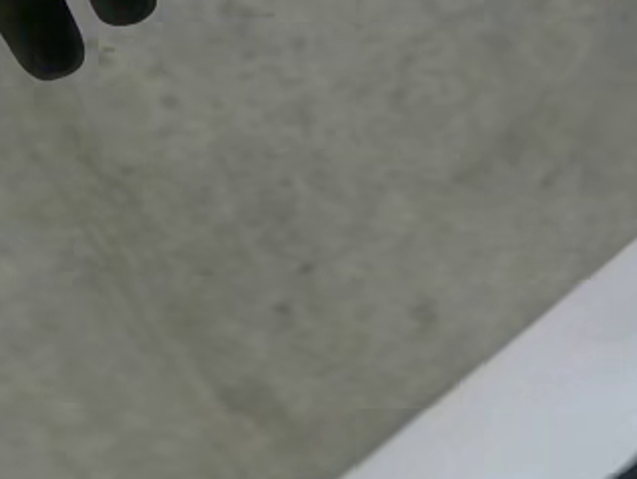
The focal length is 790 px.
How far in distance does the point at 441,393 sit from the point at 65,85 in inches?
16.75

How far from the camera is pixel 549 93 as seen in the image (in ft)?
2.73

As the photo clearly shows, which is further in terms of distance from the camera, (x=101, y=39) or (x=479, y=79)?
(x=479, y=79)

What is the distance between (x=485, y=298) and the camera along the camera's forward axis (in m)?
0.76

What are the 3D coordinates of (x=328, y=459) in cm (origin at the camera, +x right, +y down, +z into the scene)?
(0.9, 19.2, 68.3)

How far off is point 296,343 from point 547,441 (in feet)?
0.83

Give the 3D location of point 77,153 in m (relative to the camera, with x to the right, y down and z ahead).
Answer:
(-0.195, -0.069, 0.651)

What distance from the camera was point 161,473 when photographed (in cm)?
63.4

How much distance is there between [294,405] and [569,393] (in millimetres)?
238

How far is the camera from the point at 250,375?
67.1 cm

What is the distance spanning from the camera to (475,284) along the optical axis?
0.76m

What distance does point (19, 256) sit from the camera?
2.044 ft

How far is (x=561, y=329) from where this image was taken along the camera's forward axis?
27.77 inches

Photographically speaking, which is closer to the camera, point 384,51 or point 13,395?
point 13,395

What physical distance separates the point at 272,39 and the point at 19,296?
315 millimetres

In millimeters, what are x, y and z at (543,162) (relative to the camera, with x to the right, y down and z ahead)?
(235, -80, 813)

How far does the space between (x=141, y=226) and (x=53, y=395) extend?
15.0 centimetres

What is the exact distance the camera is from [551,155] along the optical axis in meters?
0.82

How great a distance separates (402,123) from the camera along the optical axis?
76.2 cm

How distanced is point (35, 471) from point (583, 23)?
2.316ft
